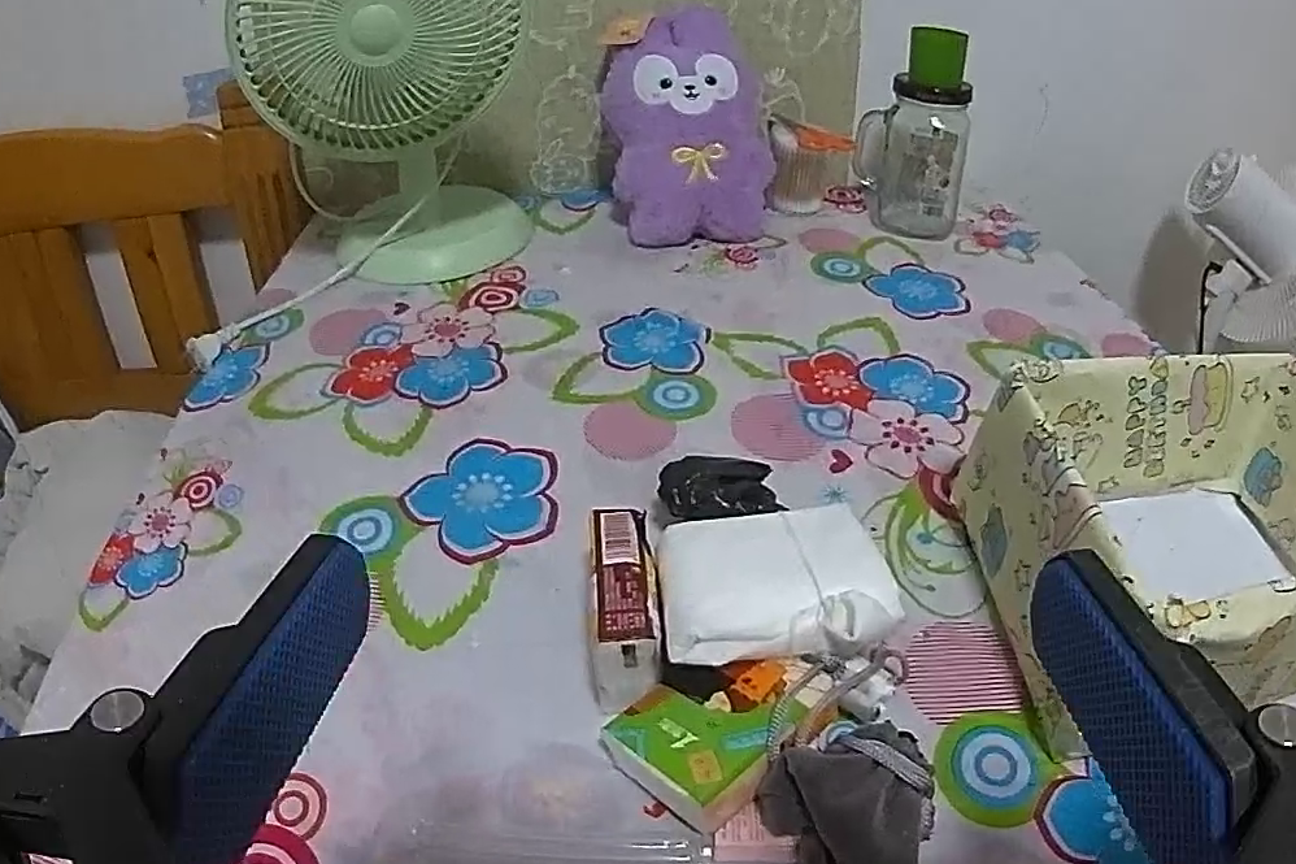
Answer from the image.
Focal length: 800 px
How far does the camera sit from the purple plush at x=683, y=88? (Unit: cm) Approximately 66.1 cm.
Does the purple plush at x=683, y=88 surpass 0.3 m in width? No
